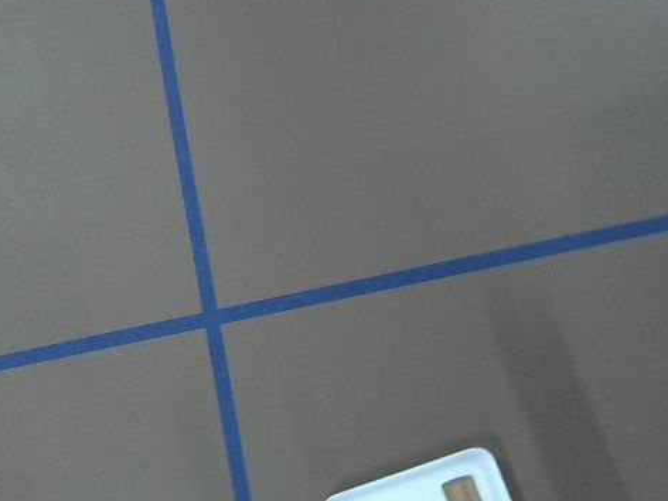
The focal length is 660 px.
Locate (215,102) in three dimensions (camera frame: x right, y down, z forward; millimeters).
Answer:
(-80, -100, 446)

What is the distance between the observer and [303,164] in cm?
43.1

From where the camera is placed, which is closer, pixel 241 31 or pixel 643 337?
pixel 643 337

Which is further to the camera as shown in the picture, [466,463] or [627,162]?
[627,162]

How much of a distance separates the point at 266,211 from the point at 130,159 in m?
0.102

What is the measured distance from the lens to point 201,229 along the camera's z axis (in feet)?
1.408

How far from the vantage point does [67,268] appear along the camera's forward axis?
0.432 metres

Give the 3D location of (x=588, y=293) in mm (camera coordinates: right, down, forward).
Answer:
(151, 26, 399)

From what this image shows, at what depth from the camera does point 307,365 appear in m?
0.405

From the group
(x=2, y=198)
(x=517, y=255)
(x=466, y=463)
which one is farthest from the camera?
(x=2, y=198)

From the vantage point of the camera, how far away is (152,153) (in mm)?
443

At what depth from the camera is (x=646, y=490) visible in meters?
0.374

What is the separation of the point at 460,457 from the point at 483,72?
0.792ft

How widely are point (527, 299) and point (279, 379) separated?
0.158 m

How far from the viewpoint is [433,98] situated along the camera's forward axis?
0.432 metres

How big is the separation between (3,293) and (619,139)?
1.345ft

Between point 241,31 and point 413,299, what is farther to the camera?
point 241,31

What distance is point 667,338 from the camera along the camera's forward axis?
39.0cm

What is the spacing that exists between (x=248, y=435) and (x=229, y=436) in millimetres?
12

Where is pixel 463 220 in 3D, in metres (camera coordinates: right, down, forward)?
(0.081, -0.019, 0.414)

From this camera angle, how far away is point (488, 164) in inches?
16.53

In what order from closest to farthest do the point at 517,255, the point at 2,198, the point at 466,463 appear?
the point at 466,463 → the point at 517,255 → the point at 2,198

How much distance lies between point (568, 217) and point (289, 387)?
200 mm
